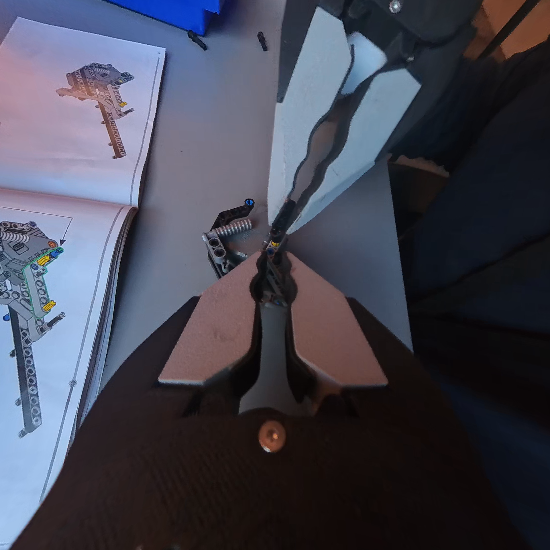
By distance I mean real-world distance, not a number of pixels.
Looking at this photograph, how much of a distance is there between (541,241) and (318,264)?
14.4 cm

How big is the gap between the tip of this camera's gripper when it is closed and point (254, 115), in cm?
18.0

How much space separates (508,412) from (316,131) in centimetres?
29.7

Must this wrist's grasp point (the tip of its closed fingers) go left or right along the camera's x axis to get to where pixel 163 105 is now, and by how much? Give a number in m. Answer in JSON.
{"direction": "left", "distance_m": 0.106}

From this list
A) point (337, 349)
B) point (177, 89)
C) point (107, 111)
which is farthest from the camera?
point (177, 89)

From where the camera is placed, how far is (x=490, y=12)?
105.29 inches

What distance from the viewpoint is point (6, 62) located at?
0.193 metres

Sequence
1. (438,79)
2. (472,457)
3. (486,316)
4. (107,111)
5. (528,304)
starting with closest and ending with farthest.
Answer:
(472,457)
(438,79)
(528,304)
(486,316)
(107,111)

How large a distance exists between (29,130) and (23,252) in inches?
4.50

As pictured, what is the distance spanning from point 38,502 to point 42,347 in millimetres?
74

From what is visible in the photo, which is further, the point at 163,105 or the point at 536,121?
the point at 163,105

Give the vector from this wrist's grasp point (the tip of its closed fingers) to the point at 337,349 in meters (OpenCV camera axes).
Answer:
(0.020, 0.039, -0.079)

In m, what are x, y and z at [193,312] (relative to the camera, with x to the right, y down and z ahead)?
(-0.031, 0.014, 0.087)

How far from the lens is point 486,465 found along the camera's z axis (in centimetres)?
17.9

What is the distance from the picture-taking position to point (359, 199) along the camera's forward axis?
0.237m

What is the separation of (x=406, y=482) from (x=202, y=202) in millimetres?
200

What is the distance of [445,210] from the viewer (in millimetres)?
212

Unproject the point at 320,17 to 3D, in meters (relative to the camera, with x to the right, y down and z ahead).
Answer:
(0.021, -0.118, 0.106)

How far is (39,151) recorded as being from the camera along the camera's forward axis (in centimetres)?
17.2

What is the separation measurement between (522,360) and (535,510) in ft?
0.317

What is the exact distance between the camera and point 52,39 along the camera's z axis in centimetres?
21.3

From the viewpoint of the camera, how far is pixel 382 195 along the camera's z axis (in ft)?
0.812

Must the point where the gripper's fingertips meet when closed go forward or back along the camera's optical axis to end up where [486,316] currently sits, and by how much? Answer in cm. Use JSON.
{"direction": "forward", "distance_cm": 2.7}

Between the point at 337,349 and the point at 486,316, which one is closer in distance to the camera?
the point at 337,349

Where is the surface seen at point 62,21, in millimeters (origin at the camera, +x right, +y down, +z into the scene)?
(-208, -248, 225)

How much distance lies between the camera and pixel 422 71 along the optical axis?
0.384 feet

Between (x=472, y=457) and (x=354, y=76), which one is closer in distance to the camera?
(x=472, y=457)
